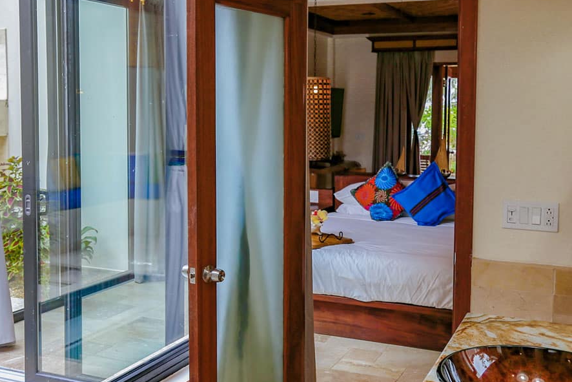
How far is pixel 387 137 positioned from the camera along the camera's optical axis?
8.89 m

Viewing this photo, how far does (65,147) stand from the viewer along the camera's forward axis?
304cm

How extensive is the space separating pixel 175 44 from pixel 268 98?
1.73ft

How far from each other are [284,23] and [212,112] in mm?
700

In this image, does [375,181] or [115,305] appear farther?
[375,181]

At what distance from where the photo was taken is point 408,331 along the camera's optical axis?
14.7 feet

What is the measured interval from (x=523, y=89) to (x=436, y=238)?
2515 millimetres

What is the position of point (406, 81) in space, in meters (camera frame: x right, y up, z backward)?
(1.60, 1.46, -8.79)

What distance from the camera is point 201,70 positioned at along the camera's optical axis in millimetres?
2327

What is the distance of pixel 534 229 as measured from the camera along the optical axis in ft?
9.11

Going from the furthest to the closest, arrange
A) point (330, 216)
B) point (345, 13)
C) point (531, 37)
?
1. point (345, 13)
2. point (330, 216)
3. point (531, 37)

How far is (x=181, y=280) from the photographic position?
306 cm

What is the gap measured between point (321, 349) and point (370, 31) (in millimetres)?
5189

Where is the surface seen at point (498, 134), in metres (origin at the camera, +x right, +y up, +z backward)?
(0.89, 0.24, -2.80)

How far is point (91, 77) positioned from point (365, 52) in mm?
6539

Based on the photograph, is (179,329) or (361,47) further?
(361,47)

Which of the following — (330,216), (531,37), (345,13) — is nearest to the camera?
(531,37)

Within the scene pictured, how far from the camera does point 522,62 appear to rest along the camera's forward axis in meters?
2.73

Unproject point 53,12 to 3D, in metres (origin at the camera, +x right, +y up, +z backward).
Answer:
(-1.05, 0.81, -2.99)

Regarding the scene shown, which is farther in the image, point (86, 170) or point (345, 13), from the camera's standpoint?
point (345, 13)

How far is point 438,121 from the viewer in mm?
8811

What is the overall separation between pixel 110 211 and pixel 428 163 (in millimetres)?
6365

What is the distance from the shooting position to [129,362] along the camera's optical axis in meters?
2.99
